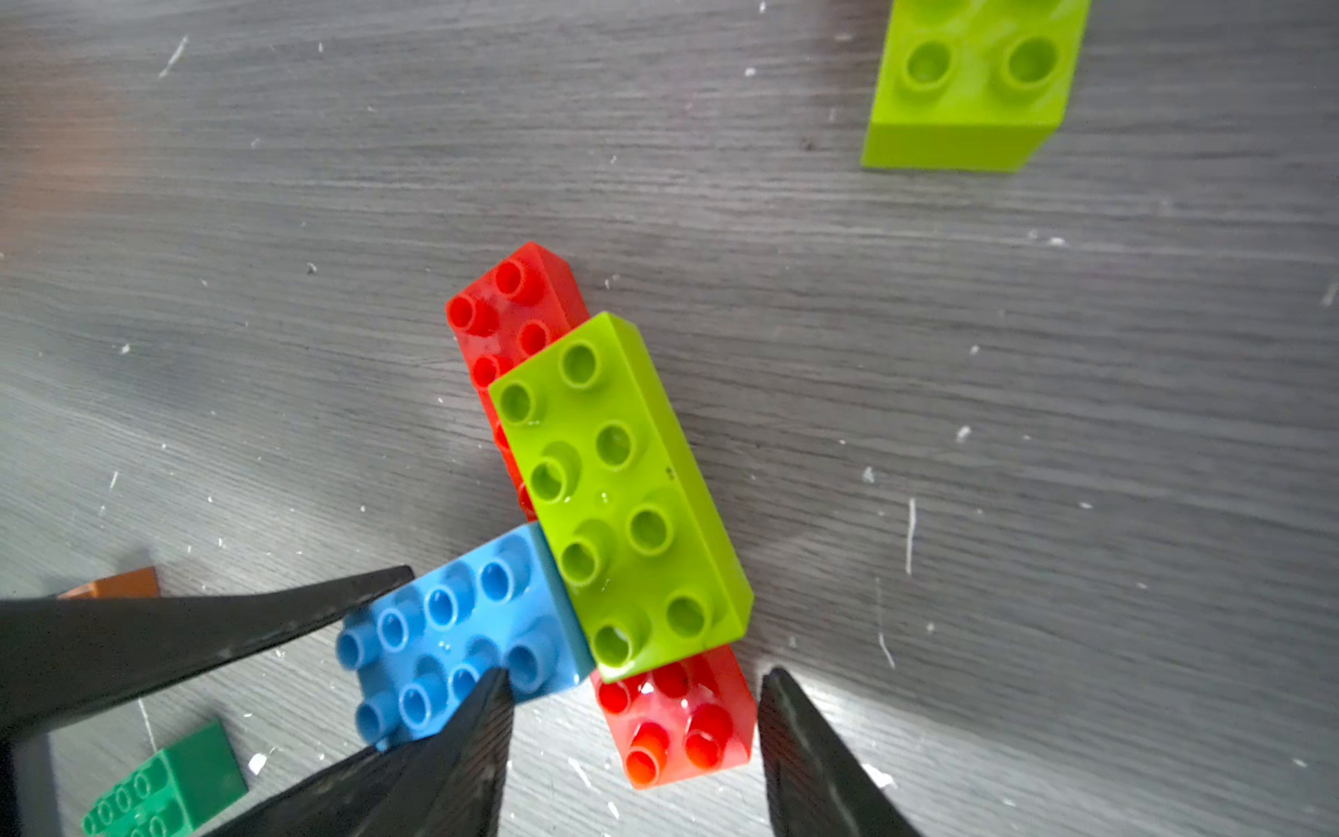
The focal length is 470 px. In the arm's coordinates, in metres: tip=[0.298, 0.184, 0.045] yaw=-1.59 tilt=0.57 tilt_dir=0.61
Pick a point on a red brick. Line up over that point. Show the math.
Red brick: at (676, 725)
Spot straight below the gripper: (663, 665)
Gap right in the picture ~ 0.002 m
Gap up in the picture ~ -0.012 m
Picture right, in the arm's axes = (cos(yaw), sin(yaw)) = (cos(-1.59), sin(-1.59)) = (-0.019, -1.000)
Picture up, in the arm's axes = (-sin(yaw), cos(yaw)) = (1.000, -0.019)
Move = gap right * picture right + gap up * picture up = 0.002 * (-0.019, -1.000) + (-0.012) * (1.000, -0.019) = (-0.012, -0.002) m
Target = tip + move = (0.298, 0.184) + (-0.012, -0.002) = (0.286, 0.182) m
Distance to move = sqrt((-0.012)**2 + (-0.002)**2) = 0.012 m
Lined up to begin with (within 0.02 m)? 0.012 < 0.02, so yes
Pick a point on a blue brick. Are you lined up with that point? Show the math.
Blue brick: at (442, 637)
Spot straight below the gripper: (663, 665)
Gap right in the picture ~ -0.047 m
Gap up in the picture ~ 0.005 m
Picture right, in the arm's axes = (cos(yaw), sin(yaw)) = (cos(-1.59), sin(-1.59)) = (-0.019, -1.000)
Picture up, in the arm's axes = (-sin(yaw), cos(yaw)) = (1.000, -0.019)
Move = gap right * picture right + gap up * picture up = -0.047 * (-0.019, -1.000) + 0.005 * (1.000, -0.019) = (0.006, 0.047) m
Target = tip + move = (0.298, 0.184) + (0.006, 0.047) = (0.304, 0.231) m
Distance to move = sqrt(0.006**2 + 0.047**2) = 0.047 m
Lined up (within 0.02 m)? 0.047 >= 0.02, so no
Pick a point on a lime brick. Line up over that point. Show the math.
Lime brick: at (970, 79)
Spot straight below the gripper: (663, 665)
Gap right in the picture ~ 0.058 m
Gap up in the picture ~ 0.111 m
Picture right, in the arm's axes = (cos(yaw), sin(yaw)) = (cos(-1.59), sin(-1.59)) = (-0.019, -1.000)
Picture up, in the arm's axes = (-sin(yaw), cos(yaw)) = (1.000, -0.019)
Move = gap right * picture right + gap up * picture up = 0.058 * (-0.019, -1.000) + 0.111 * (1.000, -0.019) = (0.110, -0.060) m
Target = tip + move = (0.298, 0.184) + (0.110, -0.060) = (0.408, 0.124) m
Distance to move = sqrt(0.110**2 + (-0.060)**2) = 0.125 m
Lined up to begin with (within 0.02 m)? 0.125 >= 0.02, so no
